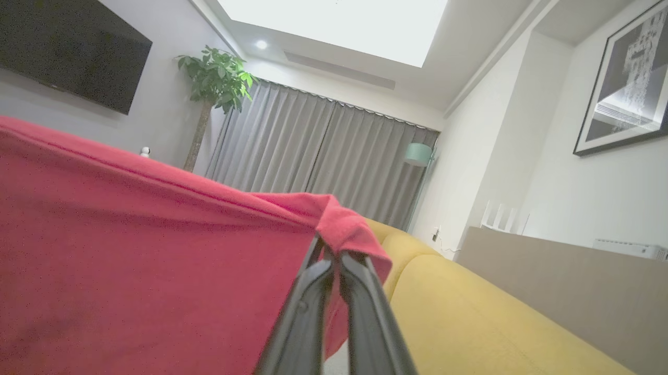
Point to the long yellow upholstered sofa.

<470, 317>

